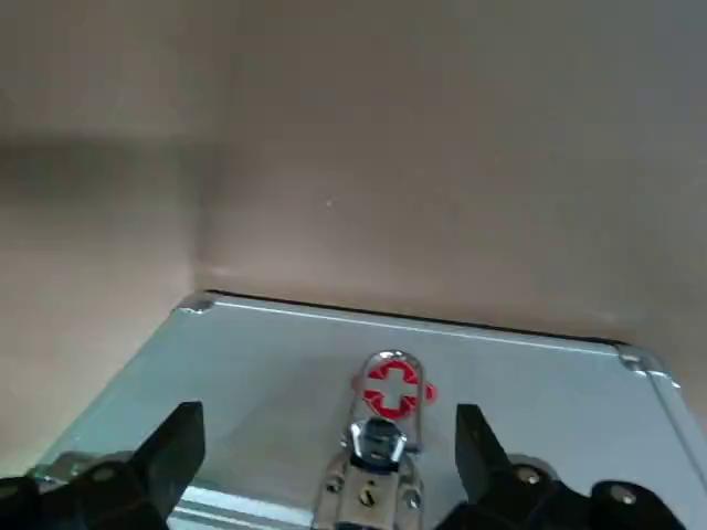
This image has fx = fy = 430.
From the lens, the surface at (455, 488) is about 142 mm away.
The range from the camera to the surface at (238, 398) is 175 mm.
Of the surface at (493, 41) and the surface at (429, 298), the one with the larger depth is the surface at (429, 298).
